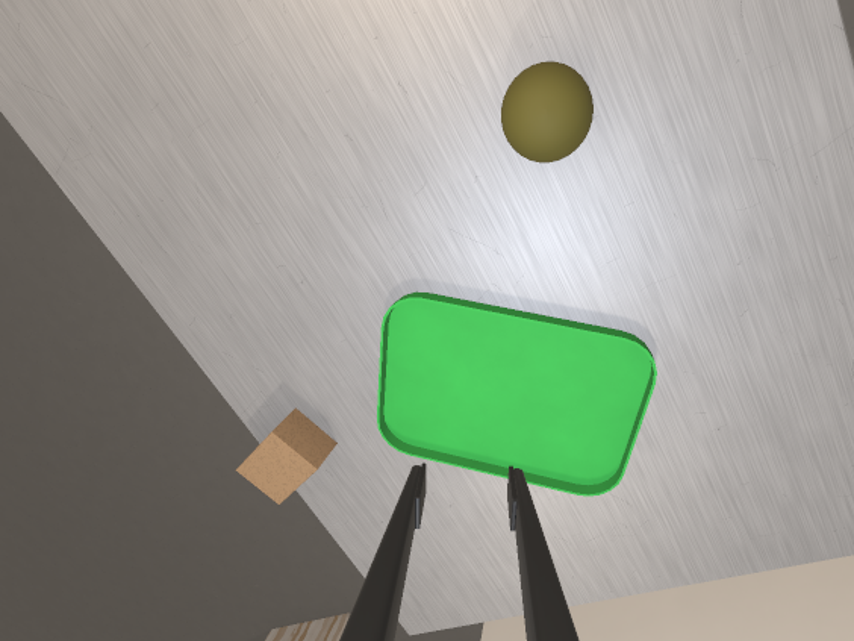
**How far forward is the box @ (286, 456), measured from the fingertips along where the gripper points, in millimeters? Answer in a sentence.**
Counting only the direction the gripper points, the box @ (286, 456) is ahead of the jaw tips by 298 mm.

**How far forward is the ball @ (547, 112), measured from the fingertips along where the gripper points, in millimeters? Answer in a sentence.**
Counting only the direction the gripper points, the ball @ (547, 112) is ahead of the jaw tips by 194 mm.

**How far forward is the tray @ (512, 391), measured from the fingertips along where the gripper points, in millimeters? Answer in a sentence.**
Counting only the direction the gripper points, the tray @ (512, 391) is ahead of the jaw tips by 288 mm.

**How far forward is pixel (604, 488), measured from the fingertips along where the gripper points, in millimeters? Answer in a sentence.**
Counting only the direction the gripper points, pixel (604, 488) is ahead of the jaw tips by 270 mm.

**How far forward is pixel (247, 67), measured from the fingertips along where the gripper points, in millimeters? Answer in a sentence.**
Counting only the direction the gripper points, pixel (247, 67) is ahead of the jaw tips by 304 mm.

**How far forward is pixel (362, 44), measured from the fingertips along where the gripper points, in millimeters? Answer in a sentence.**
Counting only the direction the gripper points, pixel (362, 44) is ahead of the jaw tips by 283 mm.

